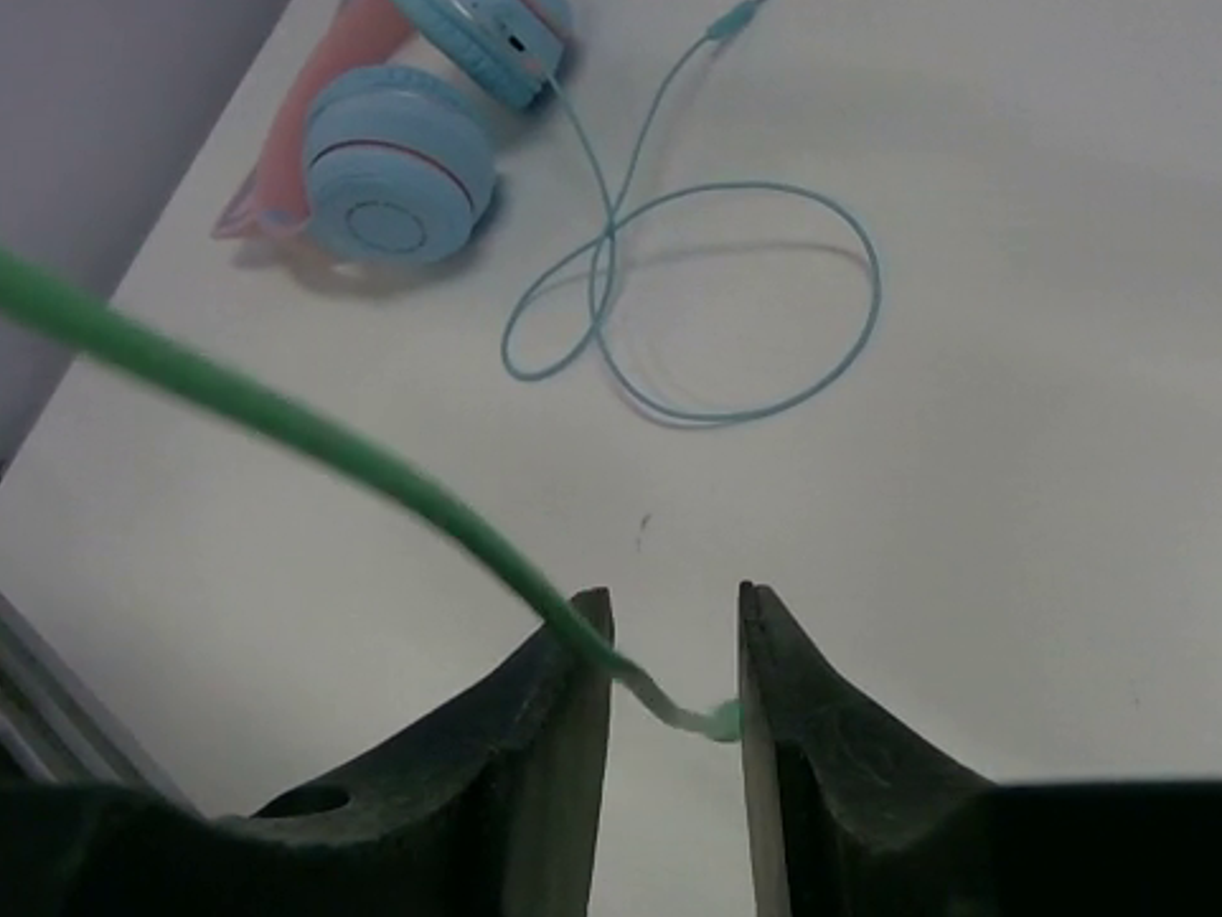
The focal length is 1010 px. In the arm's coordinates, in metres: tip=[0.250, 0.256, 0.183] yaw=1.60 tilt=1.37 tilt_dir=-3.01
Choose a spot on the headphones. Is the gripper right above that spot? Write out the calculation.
Headphones: pixel (379, 156)
Where the gripper would land: (964, 786)
Error right in the picture ≈ -0.177 m
Error up in the picture ≈ 0.242 m
Picture right, in the arm's axes = (cos(yaw), sin(yaw)) = (cos(1.60), sin(1.60)) = (-0.029, 1.000)
Picture up, in the arm's axes = (-sin(yaw), cos(yaw)) = (-1.000, -0.029)
Move = error right × picture right + error up × picture up = -0.177 × (-0.029, 1.000) + 0.242 × (-1.000, -0.029) = (-0.237, -0.184) m
New position = tip + move = (0.250, 0.256) + (-0.237, -0.184) = (0.013, 0.072) m
Length of the move = √((-0.237)² + (-0.184)²) = 0.300 m
Lined up (within 0.02 m)? 0.300 ≥ 0.02, so no
